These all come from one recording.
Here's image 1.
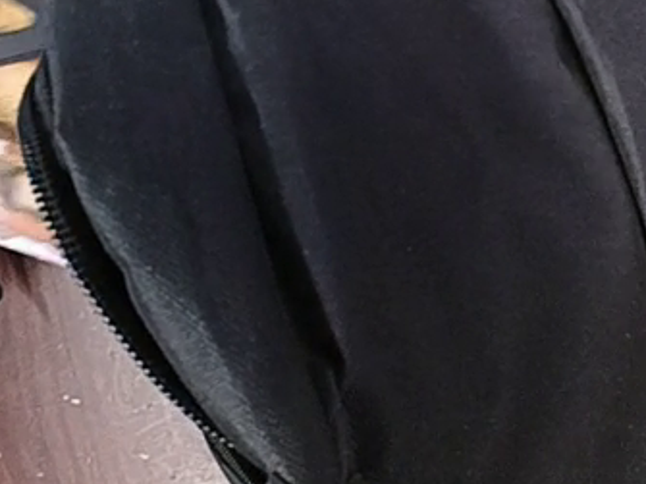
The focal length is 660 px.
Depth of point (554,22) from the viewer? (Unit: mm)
From the viewpoint of this photo, point (554,22) is 236 mm away.
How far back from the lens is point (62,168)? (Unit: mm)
Point (62,168) sits 121 mm from the camera.
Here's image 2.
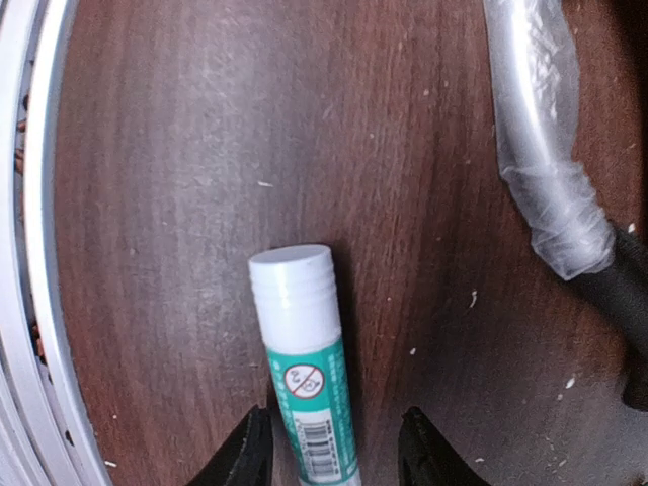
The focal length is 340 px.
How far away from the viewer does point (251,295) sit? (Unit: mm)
The picture puts point (251,295) at a depth of 92 mm.
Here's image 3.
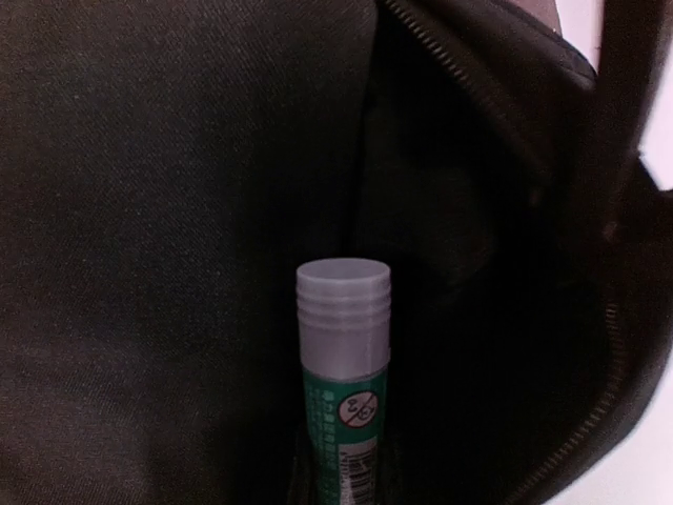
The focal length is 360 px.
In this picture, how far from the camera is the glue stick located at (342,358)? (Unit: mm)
In this image, the depth of the glue stick located at (342,358) is roughly 63 mm.
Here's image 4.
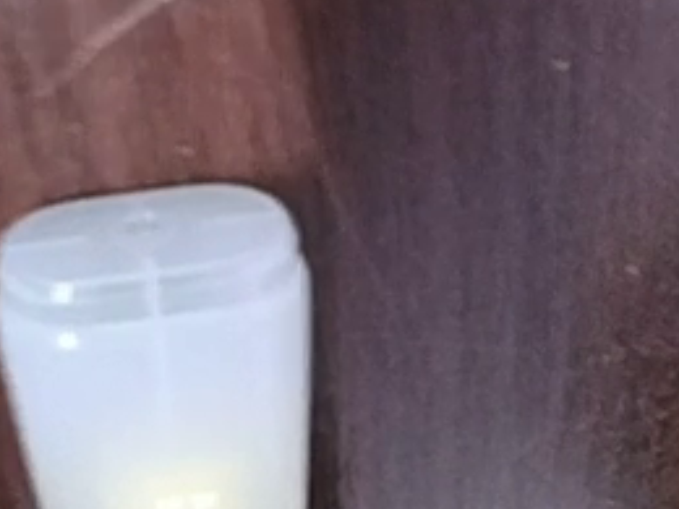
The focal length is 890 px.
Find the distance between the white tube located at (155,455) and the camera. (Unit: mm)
The white tube located at (155,455) is at a depth of 72 mm.
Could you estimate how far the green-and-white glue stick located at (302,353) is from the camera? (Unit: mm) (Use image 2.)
The depth of the green-and-white glue stick located at (302,353) is 75 mm.
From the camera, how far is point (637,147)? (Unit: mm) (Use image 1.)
Point (637,147) is at a depth of 224 mm.
